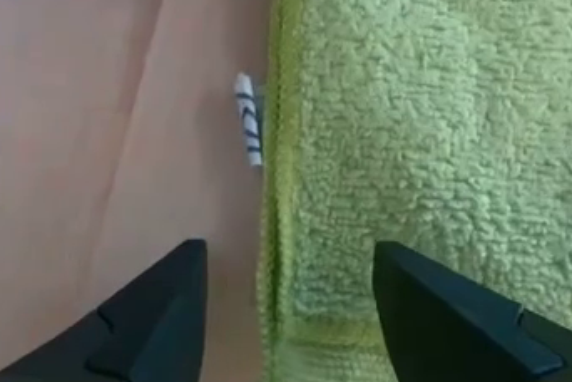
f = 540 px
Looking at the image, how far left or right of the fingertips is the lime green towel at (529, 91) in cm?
5.3 centimetres to the right.
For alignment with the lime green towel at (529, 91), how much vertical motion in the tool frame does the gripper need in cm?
2.9 centimetres up.
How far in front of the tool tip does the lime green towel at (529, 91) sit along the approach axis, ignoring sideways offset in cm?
2.7 centimetres.
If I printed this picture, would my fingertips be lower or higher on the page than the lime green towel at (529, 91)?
Lower.
